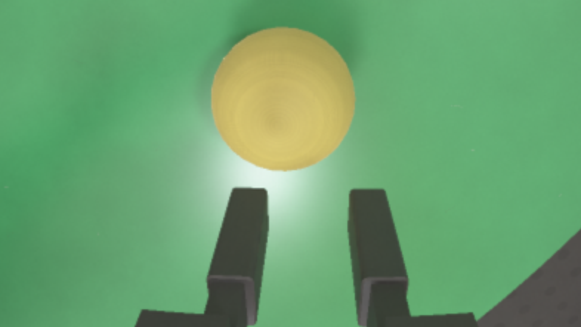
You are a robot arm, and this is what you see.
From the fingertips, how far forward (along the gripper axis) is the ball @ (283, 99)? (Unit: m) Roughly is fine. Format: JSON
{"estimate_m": 0.03}
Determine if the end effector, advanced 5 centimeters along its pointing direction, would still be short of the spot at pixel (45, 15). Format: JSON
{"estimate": true}
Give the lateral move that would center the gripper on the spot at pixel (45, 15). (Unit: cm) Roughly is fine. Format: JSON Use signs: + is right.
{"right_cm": -13}
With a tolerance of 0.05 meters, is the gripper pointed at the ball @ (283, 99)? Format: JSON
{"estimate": true}
